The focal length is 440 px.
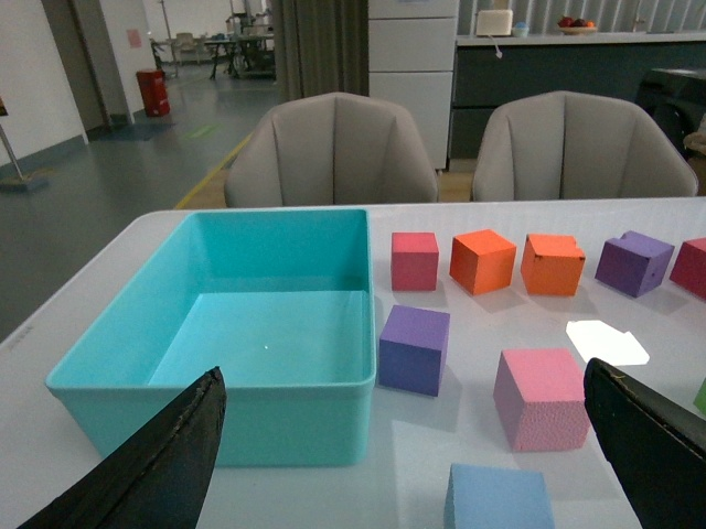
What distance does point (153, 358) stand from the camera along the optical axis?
463 millimetres

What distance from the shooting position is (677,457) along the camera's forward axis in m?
0.075

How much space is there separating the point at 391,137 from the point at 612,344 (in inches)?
26.33

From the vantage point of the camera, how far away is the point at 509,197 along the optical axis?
3.329 feet

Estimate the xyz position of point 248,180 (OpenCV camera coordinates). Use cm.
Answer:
(-23.3, -20.4, 98.9)

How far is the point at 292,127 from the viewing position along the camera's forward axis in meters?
1.019

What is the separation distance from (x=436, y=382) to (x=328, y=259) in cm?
25.0

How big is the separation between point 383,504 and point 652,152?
0.989m

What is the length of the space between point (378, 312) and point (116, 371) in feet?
0.965

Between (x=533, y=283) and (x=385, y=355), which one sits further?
(x=533, y=283)

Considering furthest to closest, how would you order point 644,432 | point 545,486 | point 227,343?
point 227,343
point 545,486
point 644,432

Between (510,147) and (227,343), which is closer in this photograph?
(227,343)

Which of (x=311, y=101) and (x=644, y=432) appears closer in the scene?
(x=644, y=432)

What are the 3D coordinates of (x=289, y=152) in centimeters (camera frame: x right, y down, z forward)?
(-14.8, -27.7, 103.0)

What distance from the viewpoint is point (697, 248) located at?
1.804 feet

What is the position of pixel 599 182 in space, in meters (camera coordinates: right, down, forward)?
(0.575, -0.206, 1.017)

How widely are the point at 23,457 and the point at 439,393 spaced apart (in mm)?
376

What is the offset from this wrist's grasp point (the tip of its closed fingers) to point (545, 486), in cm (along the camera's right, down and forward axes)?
(11.3, 11.5, 17.3)

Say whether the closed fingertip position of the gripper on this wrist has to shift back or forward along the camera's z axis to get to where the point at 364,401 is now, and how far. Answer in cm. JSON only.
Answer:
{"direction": "forward", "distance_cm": 21.2}

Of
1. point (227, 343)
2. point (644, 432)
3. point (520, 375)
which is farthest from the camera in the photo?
point (227, 343)

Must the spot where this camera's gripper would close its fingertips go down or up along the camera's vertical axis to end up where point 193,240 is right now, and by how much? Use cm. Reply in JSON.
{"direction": "up", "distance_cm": 6.1}

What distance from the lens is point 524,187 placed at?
103.6 centimetres

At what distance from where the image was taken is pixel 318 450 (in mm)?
345

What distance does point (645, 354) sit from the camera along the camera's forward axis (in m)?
0.472

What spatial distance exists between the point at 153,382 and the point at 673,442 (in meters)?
0.464

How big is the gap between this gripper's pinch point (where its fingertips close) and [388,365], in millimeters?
325

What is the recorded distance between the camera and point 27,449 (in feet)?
1.268
